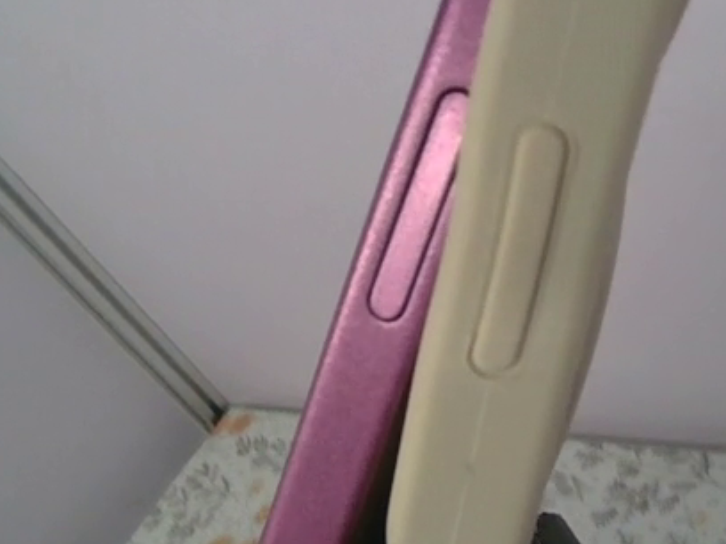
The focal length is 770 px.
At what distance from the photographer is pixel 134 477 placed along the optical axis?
0.798 metres

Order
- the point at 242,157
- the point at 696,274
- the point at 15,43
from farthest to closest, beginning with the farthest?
1. the point at 15,43
2. the point at 242,157
3. the point at 696,274

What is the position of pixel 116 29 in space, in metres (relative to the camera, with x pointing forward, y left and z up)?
(0.490, 0.147, 0.147)

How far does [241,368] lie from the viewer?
0.769 meters

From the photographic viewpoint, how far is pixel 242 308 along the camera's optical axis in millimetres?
674

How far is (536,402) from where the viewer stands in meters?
0.055

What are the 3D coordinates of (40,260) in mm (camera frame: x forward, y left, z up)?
(749, 295, 10)

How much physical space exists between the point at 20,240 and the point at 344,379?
0.741 m

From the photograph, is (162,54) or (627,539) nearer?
(627,539)

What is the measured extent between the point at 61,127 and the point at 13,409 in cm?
27.2

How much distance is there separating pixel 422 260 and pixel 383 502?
0.022 m

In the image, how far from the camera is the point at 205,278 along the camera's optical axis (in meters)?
0.671

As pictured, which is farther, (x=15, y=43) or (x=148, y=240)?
(x=148, y=240)

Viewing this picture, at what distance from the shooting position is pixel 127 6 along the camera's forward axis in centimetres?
46.7

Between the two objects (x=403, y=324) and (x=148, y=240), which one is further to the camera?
(x=148, y=240)

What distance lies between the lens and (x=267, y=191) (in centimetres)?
52.9

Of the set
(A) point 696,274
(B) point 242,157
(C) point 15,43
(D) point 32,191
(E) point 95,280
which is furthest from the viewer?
(E) point 95,280

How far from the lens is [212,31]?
1.454 feet

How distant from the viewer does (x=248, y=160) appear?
516 mm

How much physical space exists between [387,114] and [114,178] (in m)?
0.293

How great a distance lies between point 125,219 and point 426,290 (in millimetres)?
641

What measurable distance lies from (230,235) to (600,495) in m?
0.329

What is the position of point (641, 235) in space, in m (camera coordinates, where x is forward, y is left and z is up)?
(0.383, -0.145, 0.019)
